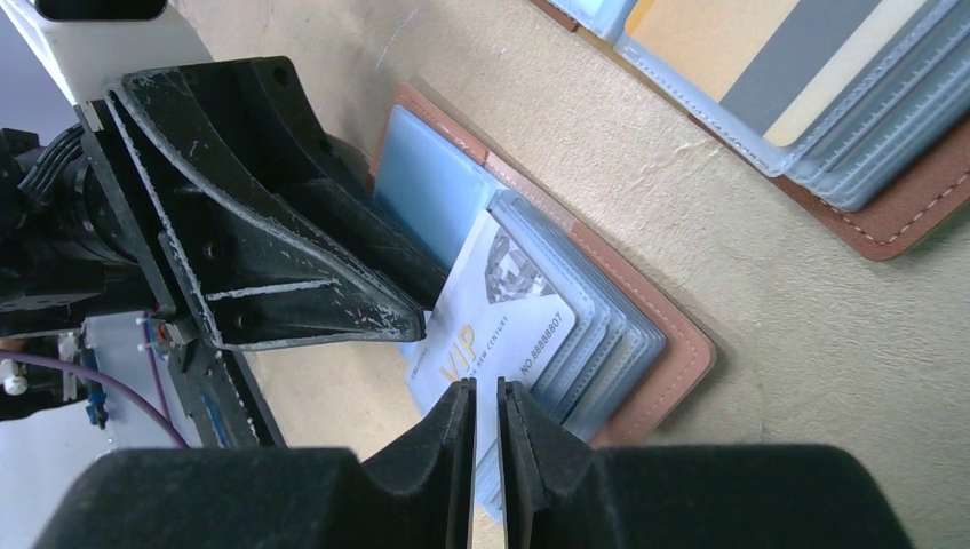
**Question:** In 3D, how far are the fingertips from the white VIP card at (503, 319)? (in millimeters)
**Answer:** 18

